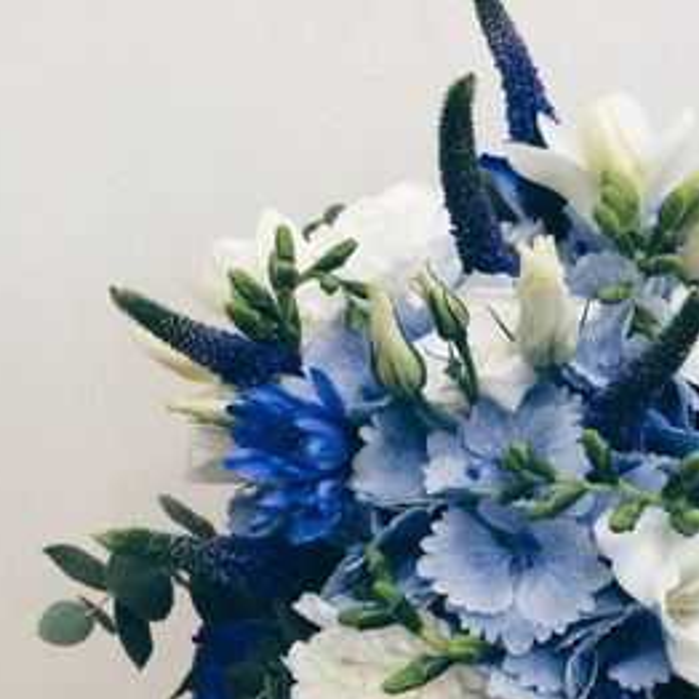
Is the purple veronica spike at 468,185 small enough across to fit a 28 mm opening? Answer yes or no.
yes
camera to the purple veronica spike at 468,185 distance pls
about 53.7 cm
